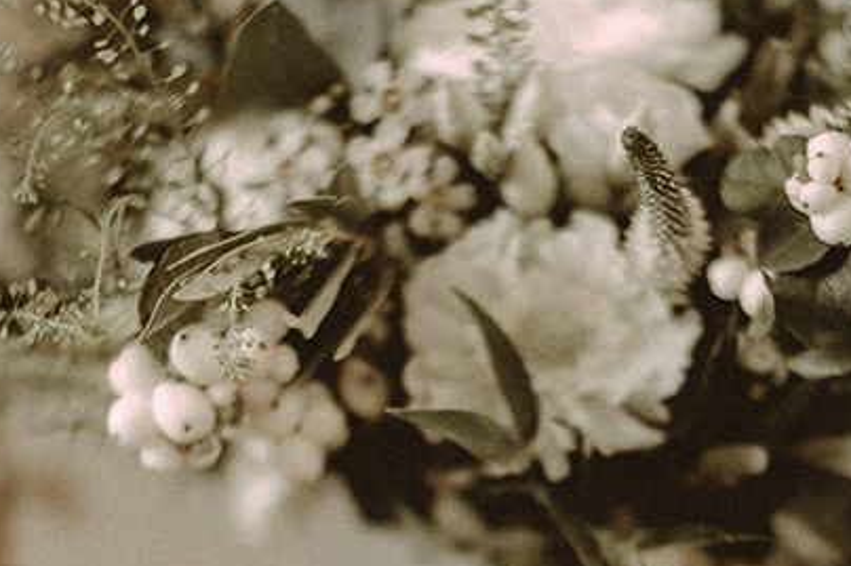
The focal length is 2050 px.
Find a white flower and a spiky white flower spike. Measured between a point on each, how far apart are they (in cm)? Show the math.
White flower: pixel (586, 32), depth ≈ 60.1 cm
Spiky white flower spike: pixel (664, 219), depth ≈ 55.0 cm
Offset in the image plane ≈ 6.6 cm
Depth offset = 60.1 − 55.0 = 5.1 cm
Distance = √(offset in the image plane² + depth offset²) = √(6.6² + 5.1²) = 8.3 cm
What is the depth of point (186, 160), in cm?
58.8
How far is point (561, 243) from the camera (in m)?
0.58
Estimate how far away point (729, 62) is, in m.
0.60
